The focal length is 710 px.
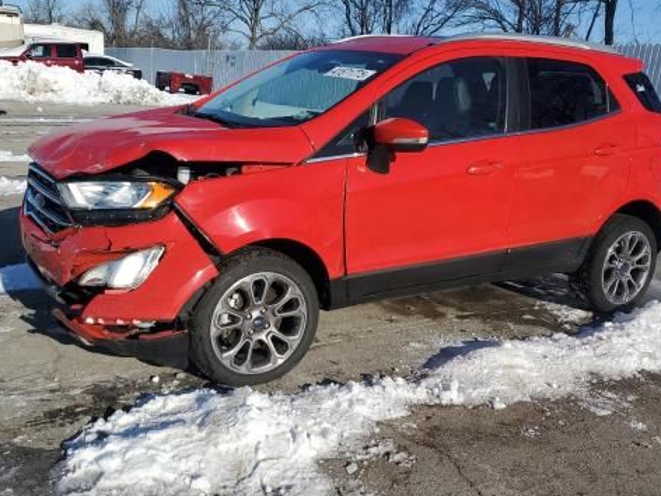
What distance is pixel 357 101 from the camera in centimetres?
404

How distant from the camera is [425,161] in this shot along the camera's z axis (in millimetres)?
4195

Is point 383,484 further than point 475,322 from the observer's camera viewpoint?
No

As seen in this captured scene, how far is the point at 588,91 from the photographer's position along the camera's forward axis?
16.6 ft

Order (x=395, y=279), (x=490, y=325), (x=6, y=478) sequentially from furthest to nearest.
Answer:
1. (x=490, y=325)
2. (x=395, y=279)
3. (x=6, y=478)

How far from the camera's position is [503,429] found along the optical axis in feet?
11.8

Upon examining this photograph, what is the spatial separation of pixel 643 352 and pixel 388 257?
1827mm

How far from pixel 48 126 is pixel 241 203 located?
48.2ft

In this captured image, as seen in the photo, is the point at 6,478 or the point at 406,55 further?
the point at 406,55

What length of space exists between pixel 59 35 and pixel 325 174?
31791 millimetres

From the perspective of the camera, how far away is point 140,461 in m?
2.99

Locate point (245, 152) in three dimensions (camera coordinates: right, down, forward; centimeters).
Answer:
(-44, -49, 367)

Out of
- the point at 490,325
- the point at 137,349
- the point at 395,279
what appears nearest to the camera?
the point at 137,349

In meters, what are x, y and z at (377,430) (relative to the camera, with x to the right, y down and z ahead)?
(0.23, 0.90, 3.48)

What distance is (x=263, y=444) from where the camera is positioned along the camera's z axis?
319 cm

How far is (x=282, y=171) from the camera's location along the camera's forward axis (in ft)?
12.3

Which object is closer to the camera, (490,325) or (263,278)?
(263,278)

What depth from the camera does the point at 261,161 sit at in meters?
3.71

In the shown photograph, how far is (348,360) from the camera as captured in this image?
14.3 ft

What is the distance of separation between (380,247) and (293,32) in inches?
1706

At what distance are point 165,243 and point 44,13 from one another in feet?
240

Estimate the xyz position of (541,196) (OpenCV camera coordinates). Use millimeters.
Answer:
(1396, -338, 4746)

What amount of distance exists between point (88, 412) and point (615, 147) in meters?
3.87
